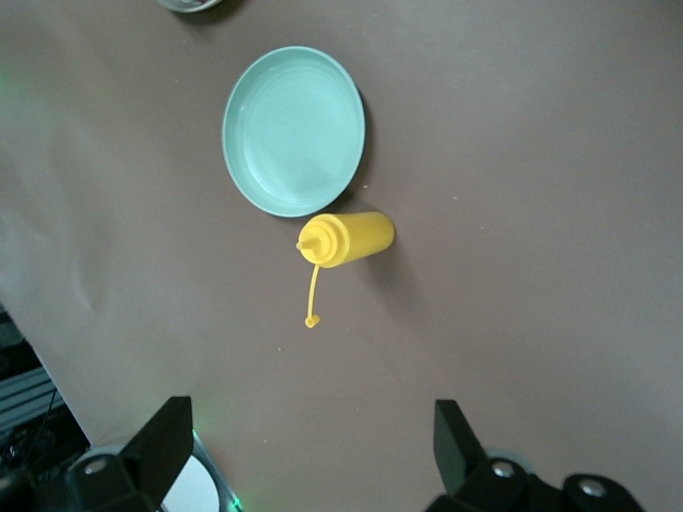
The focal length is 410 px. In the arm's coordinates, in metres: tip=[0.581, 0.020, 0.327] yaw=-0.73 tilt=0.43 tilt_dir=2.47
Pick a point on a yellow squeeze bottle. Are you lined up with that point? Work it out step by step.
Yellow squeeze bottle: at (333, 240)
Where the gripper would land: (454, 272)
Gap right in the picture ≈ -0.077 m
Gap up in the picture ≈ 0.048 m
Picture right, in the arm's axes = (cos(yaw), sin(yaw)) = (cos(-0.73), sin(-0.73)) = (0.745, -0.667)
Picture up, in the arm's axes = (-sin(yaw), cos(yaw)) = (0.667, 0.745)
Move = gap right · picture right + gap up · picture up = -0.077 · (0.745, -0.667) + 0.048 · (0.667, 0.745) = (-0.025, 0.087) m
New position = tip + move = (0.581, 0.020) + (-0.025, 0.087) = (0.556, 0.107) m
Distance to move = √((-0.025)² + 0.087²) = 0.091 m
Lined up (within 0.02 m)? 0.091 ≥ 0.02, so no
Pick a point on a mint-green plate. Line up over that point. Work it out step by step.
Mint-green plate: at (295, 120)
Where the gripper would land: (454, 272)
Gap right in the picture ≈ -0.197 m
Gap up in the picture ≈ 0.181 m
Picture right, in the arm's axes = (cos(yaw), sin(yaw)) = (cos(-0.73), sin(-0.73)) = (0.745, -0.667)
Picture up, in the arm's axes = (-sin(yaw), cos(yaw)) = (0.667, 0.745)
Move = gap right · picture right + gap up · picture up = -0.197 · (0.745, -0.667) + 0.181 · (0.667, 0.745) = (-0.026, 0.266) m
New position = tip + move = (0.581, 0.020) + (-0.026, 0.266) = (0.555, 0.286) m
Distance to move = √((-0.026)² + 0.266²) = 0.267 m
Already lined up (within 0.02 m)? 0.267 ≥ 0.02, so no
